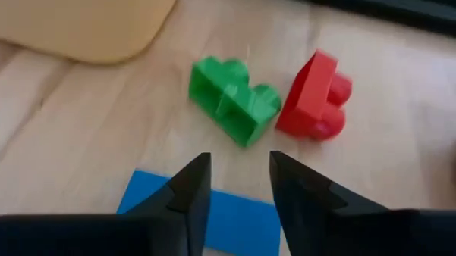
If the image is turned a quarter turn counterclockwise, does the red brick at pixel (316, 97) end up lower or higher than the green brick at pixel (233, 97)? higher
Which direction, left or right, would you tug the red brick at pixel (316, 97) to get it nearer the middle of the image? left
